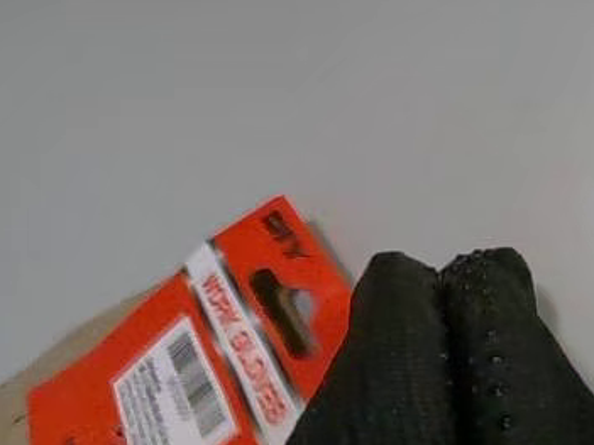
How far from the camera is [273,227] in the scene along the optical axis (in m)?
0.136

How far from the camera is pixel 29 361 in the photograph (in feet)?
0.517

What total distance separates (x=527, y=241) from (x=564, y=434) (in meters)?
0.065

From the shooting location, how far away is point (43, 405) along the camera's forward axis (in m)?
0.137

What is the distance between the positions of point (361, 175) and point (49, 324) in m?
0.078

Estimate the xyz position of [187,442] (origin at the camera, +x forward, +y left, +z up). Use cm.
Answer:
(11.5, 1.8, -3.6)

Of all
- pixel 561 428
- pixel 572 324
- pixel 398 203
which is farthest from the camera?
pixel 398 203

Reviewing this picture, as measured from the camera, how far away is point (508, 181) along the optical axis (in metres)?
0.131

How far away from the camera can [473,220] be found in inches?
5.06

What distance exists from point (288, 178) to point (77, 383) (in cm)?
6.1

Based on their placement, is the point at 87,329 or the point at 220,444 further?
the point at 87,329

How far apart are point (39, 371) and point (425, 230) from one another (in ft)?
0.283

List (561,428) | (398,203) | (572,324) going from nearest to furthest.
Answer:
(561,428), (572,324), (398,203)

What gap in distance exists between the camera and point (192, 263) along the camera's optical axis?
0.138m

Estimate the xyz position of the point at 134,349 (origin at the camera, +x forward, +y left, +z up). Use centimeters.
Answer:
(13.4, 3.0, -2.4)

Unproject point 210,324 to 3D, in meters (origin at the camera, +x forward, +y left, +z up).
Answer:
(0.128, 0.015, -0.018)

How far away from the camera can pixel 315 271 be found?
12.6 cm

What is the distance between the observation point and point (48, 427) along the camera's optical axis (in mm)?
133

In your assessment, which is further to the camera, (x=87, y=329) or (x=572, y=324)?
(x=87, y=329)

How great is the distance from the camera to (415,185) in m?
0.141

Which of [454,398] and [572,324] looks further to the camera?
[572,324]
